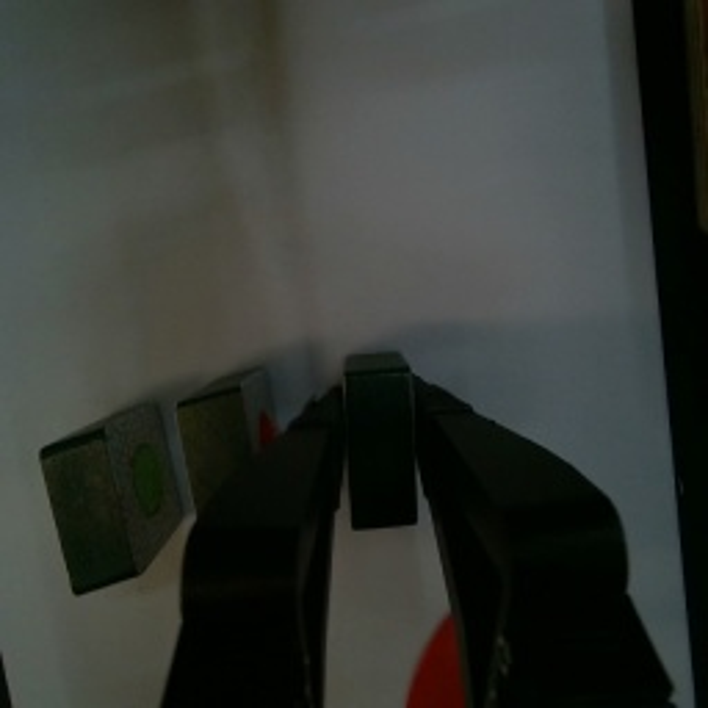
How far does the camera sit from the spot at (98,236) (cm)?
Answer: 15.6 centimetres
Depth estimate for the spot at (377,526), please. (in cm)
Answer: 12.4 centimetres
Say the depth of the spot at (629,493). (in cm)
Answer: 16.2 centimetres
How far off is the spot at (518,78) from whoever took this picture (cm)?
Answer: 15.2 centimetres
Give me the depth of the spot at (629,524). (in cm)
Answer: 16.3 centimetres
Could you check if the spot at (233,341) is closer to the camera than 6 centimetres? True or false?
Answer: false
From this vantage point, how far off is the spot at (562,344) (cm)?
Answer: 15.8 centimetres
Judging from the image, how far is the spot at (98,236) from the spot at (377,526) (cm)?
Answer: 12.6 centimetres
